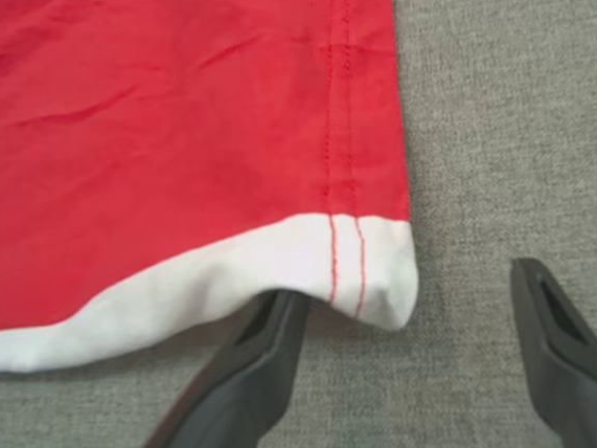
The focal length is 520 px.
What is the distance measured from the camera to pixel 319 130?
0.135 m

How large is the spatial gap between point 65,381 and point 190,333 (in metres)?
0.037

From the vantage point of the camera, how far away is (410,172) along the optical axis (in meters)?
0.123

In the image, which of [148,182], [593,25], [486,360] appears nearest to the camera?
[486,360]

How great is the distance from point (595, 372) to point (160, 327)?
0.307ft

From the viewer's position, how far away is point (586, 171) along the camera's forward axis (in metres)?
0.105

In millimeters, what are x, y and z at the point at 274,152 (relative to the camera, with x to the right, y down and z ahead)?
(-5, -18, 135)

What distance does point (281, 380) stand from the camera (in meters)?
0.090

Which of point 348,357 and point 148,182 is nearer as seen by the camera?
point 348,357

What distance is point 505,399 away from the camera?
92 mm

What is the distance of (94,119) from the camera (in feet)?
0.597

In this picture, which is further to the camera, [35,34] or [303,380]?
[35,34]

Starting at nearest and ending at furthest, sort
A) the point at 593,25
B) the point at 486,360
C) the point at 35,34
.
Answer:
the point at 486,360 → the point at 593,25 → the point at 35,34

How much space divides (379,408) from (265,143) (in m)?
0.073

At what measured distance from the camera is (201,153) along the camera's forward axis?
153mm

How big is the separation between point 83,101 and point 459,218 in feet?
0.444

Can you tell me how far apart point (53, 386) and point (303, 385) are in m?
0.069

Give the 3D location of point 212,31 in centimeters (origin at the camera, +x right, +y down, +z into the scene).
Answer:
(-2.4, -5.7, 16.8)

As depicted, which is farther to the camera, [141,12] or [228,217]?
[141,12]

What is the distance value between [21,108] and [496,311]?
0.570 ft

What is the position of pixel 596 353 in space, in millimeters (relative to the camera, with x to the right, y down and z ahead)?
(48, 20, 74)

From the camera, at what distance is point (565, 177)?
10.6cm

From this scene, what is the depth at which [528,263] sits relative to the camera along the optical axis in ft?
0.316
